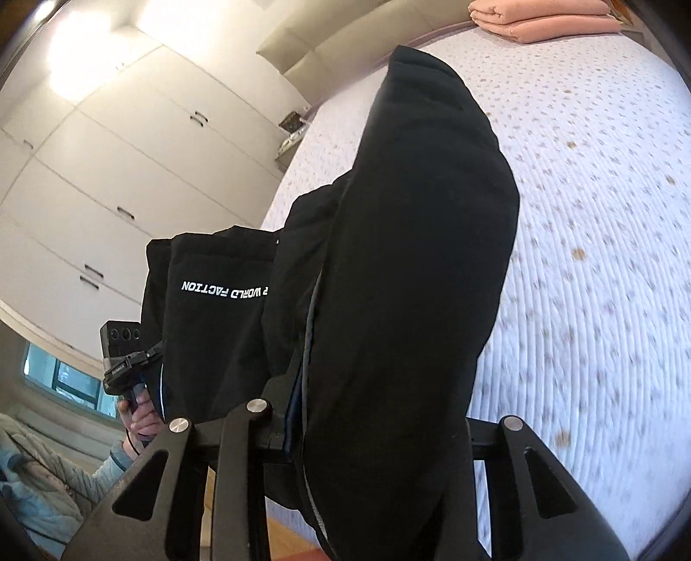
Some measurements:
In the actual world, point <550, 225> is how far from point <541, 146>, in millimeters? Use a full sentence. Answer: The actual distance between point <550, 225> and point <541, 146> is close to 110 mm.
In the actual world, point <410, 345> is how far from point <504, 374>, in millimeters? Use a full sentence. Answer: The actual distance between point <410, 345> and point <504, 374> is close to 99 mm.
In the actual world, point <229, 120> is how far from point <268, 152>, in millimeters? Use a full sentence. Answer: The actual distance between point <229, 120> and point <268, 152> is close to 450 mm.
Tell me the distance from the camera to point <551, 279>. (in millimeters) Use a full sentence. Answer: The distance from the camera to point <551, 279> comes out to 133 mm.
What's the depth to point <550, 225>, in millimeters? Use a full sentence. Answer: The range from the camera to point <550, 225> is 147 mm.
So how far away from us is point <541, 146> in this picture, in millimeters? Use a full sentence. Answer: The distance from the camera to point <541, 146> comes out to 178 mm.
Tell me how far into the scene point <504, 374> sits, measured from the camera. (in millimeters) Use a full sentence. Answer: From the viewpoint of this photo, point <504, 374> is 132 mm away.
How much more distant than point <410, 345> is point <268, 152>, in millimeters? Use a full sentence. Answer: The front-to-back separation from point <410, 345> back to point <268, 152> is 1802 mm.
